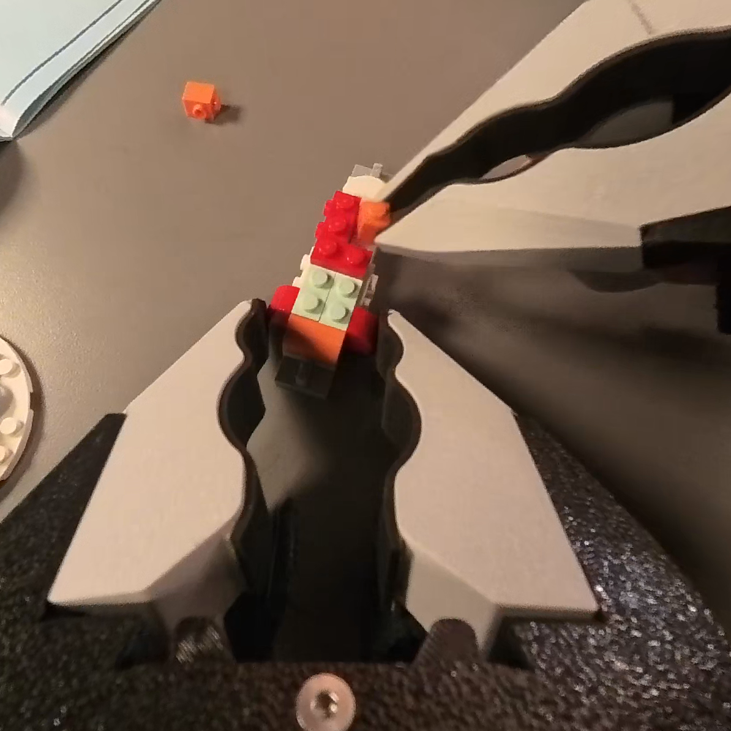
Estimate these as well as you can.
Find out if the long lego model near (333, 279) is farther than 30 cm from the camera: No
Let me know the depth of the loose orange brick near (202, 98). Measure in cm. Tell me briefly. 16.7 cm or so.
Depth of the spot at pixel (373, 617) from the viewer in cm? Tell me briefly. Depth: 13.1 cm.
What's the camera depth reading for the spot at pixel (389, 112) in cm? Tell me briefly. Approximately 18.4 cm.
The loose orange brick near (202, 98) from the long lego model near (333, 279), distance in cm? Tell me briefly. Roughly 8.8 cm.
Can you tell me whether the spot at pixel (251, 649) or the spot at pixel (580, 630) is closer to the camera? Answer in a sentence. The spot at pixel (580, 630) is nearer.
